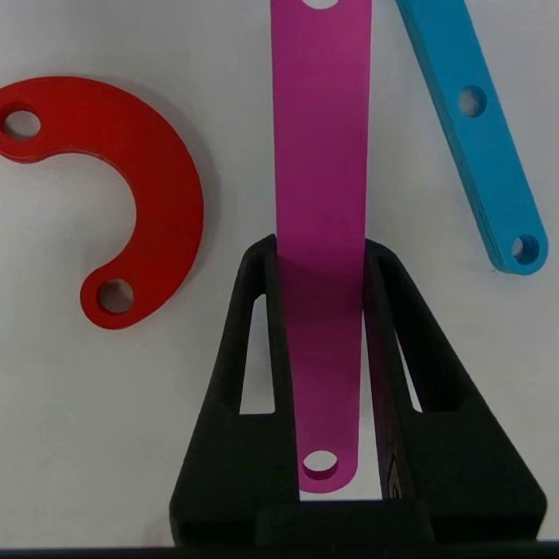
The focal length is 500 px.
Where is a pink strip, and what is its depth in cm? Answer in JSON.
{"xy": [322, 37], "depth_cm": 9.6}
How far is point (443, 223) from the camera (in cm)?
16.2
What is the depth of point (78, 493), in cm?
14.1
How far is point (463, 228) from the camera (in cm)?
16.4
